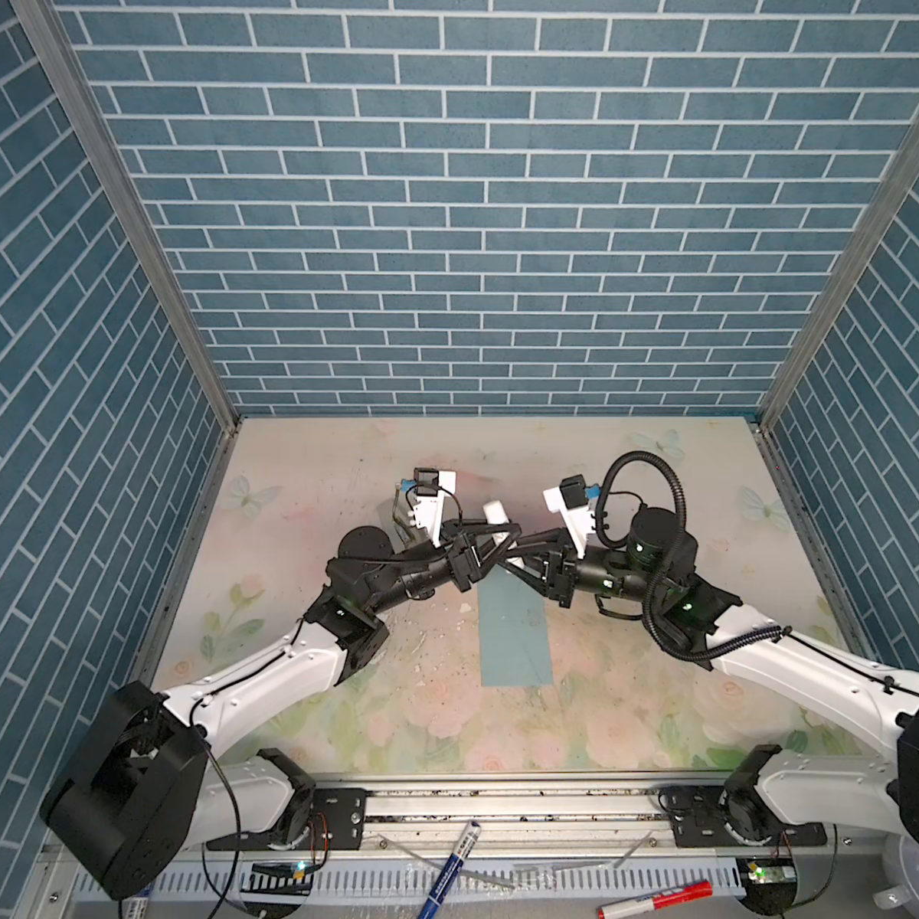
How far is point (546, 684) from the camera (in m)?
0.872
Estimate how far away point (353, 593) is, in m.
0.585
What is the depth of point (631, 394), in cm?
124.1
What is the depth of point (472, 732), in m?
0.829
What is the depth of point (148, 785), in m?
0.413
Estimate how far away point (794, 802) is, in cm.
60.5
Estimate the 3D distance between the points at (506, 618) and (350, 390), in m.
0.606
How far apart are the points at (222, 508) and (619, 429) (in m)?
0.835
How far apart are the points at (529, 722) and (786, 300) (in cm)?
88.5
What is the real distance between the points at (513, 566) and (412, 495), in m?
0.156
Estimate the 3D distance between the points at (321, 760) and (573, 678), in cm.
39.0
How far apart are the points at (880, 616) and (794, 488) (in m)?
0.319
